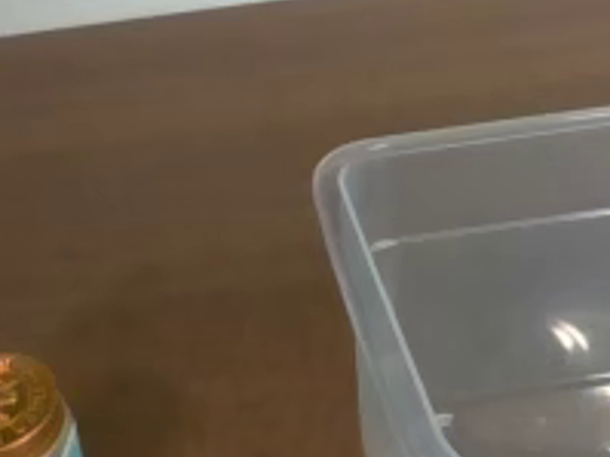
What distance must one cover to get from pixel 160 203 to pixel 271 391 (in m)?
0.127

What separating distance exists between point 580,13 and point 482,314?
30.7 cm

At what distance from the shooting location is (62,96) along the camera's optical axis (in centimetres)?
53.1

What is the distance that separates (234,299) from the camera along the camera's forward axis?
38.9cm

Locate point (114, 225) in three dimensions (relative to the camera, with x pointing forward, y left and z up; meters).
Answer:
(0.432, 0.084, 0.001)

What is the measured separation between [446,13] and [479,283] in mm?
304

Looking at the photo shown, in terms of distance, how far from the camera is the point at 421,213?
30.2cm

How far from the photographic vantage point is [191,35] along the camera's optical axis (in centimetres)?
58.6

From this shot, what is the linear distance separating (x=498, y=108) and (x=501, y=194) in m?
0.203

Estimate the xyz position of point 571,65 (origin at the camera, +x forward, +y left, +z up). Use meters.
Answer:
(0.535, -0.136, 0.085)

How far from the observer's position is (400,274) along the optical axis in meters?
0.312

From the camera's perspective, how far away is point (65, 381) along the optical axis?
35.5cm

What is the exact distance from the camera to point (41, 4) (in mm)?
593

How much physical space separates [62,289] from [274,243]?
0.089 meters

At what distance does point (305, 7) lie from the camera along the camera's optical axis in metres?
0.612

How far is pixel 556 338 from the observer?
349 millimetres

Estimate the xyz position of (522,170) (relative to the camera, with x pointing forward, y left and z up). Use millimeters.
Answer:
(305, -63, 18)

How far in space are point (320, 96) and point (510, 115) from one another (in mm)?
94
